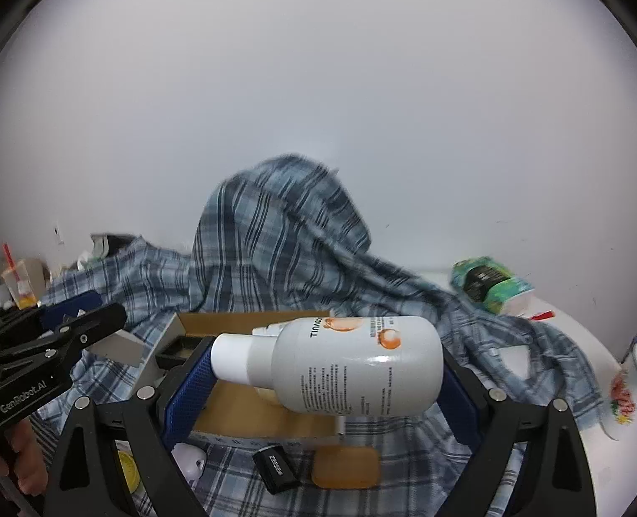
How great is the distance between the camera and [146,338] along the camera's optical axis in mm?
314

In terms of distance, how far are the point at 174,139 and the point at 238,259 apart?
1.039ft

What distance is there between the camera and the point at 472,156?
1.269ft

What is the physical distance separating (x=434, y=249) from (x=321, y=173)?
0.28 m

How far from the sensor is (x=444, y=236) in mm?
462

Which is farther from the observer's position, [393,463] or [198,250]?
[198,250]

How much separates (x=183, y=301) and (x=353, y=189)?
1.180 feet

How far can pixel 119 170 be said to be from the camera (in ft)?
1.53

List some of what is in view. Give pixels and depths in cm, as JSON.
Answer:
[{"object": "bottle", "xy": [337, 365], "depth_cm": 7.7}]

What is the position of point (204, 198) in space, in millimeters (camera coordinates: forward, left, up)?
(483, 233, 124)

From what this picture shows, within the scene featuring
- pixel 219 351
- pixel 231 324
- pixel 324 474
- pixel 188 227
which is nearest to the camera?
pixel 219 351

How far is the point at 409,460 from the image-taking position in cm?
17.0

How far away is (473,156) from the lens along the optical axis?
387 millimetres

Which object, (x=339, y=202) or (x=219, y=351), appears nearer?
(x=219, y=351)

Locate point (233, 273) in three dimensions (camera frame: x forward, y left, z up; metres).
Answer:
(0.366, 0.126, -0.021)

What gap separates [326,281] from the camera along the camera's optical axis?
36.5cm

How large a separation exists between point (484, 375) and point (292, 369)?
0.26 m

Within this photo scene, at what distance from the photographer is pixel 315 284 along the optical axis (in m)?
0.36
